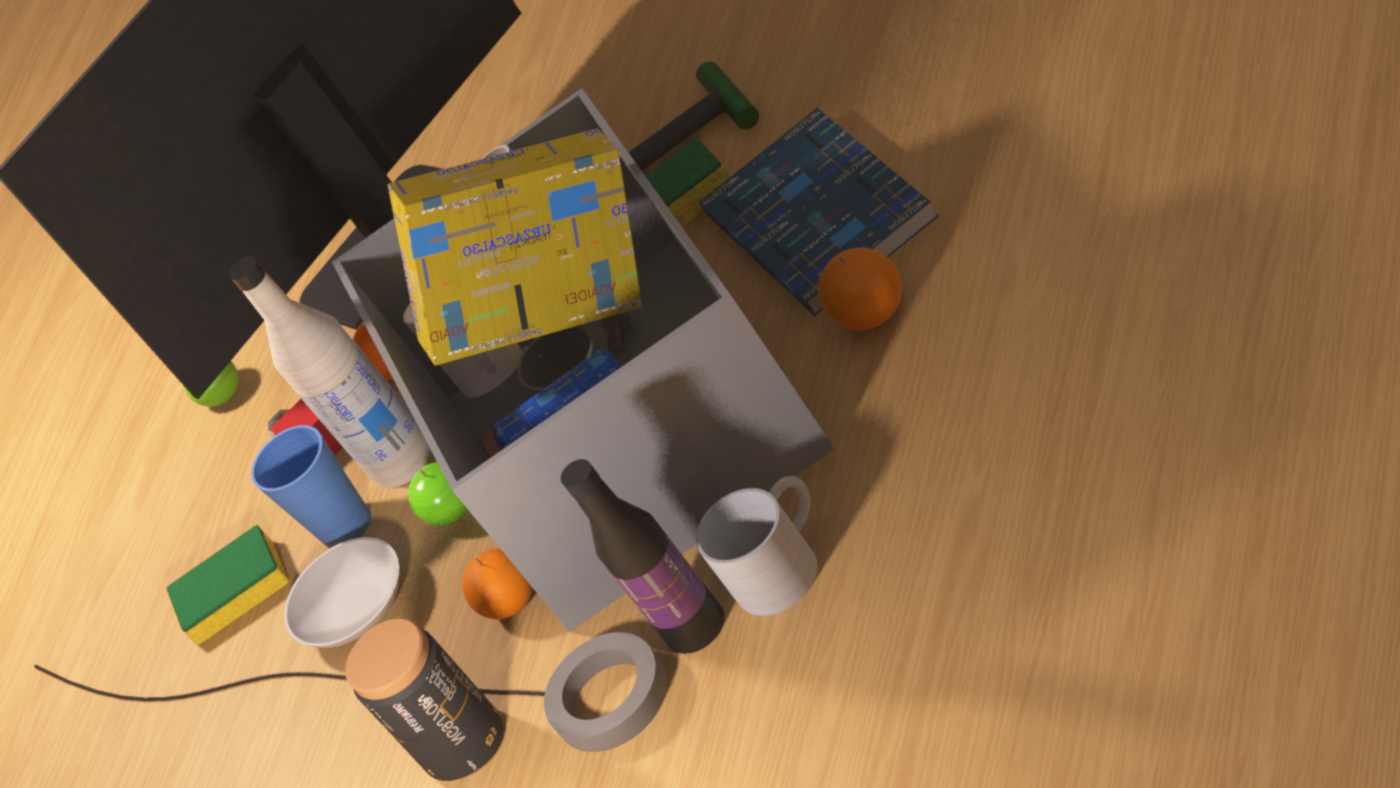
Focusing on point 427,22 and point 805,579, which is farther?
point 427,22

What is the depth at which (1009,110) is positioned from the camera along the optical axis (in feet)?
9.655

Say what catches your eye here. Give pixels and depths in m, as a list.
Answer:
- cup (311, 485): 2.904 m
- sponge (227, 585): 2.976 m

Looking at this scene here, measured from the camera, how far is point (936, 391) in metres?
2.736

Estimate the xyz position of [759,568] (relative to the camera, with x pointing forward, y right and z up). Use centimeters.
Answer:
(260.5, 5.2, -15.4)

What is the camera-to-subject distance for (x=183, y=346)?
10.085 ft

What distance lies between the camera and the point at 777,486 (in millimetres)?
2645

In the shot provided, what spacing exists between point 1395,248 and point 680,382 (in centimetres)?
63.9

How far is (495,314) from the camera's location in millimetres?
2758

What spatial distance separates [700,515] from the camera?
2.733 meters

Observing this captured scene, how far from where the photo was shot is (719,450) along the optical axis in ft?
8.852

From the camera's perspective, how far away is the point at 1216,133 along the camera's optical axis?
2.786m

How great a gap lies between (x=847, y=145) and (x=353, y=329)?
0.596 metres

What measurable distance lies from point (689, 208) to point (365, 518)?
0.460 m

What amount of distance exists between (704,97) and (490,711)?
0.780 metres

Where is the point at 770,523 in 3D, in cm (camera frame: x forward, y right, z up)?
(267.7, 6.4, -11.7)

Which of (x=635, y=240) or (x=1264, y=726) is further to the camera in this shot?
(x=635, y=240)

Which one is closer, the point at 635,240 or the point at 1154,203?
the point at 1154,203
